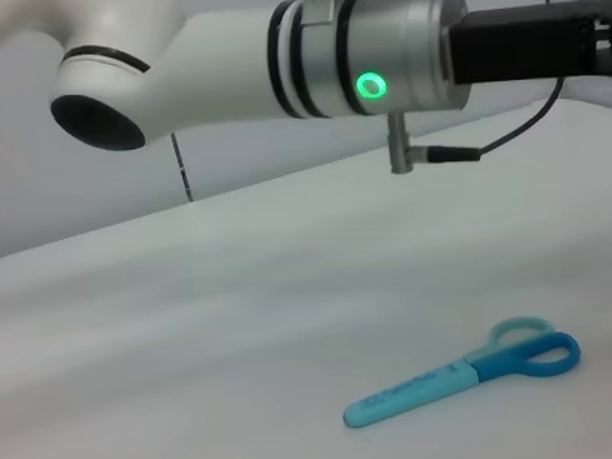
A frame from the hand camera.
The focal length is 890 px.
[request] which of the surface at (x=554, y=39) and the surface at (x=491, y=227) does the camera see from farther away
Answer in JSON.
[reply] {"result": "surface at (x=491, y=227)"}
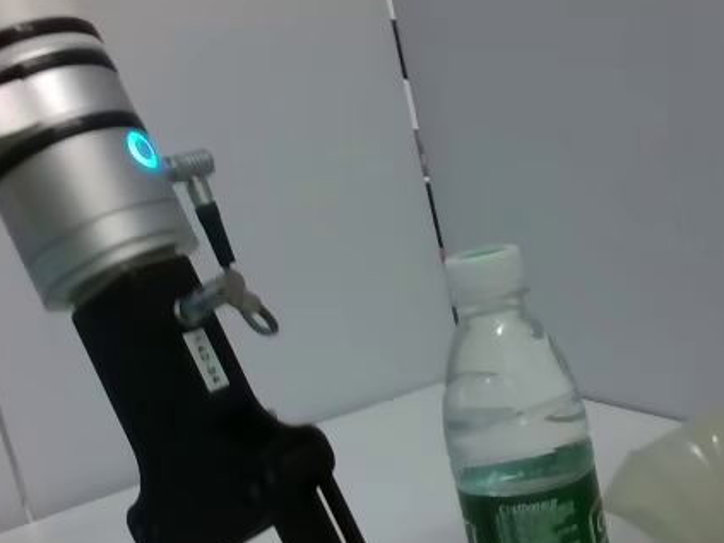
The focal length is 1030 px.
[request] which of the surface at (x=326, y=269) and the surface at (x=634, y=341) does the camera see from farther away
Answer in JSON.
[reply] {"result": "surface at (x=326, y=269)"}
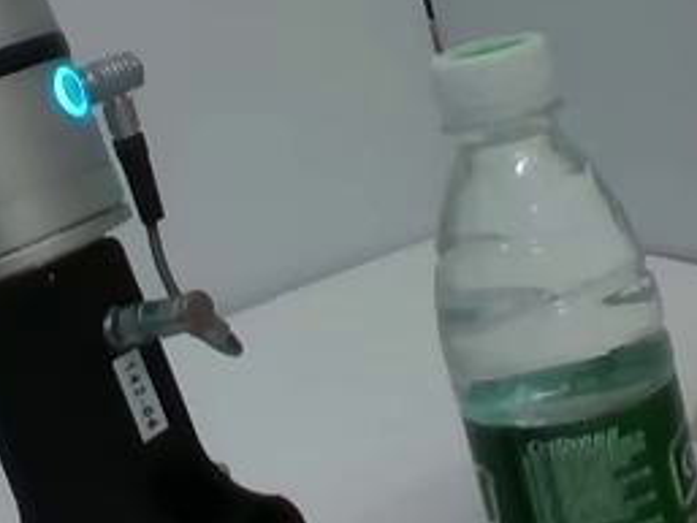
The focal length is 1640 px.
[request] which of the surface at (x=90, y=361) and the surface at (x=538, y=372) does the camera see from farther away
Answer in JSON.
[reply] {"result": "surface at (x=538, y=372)"}
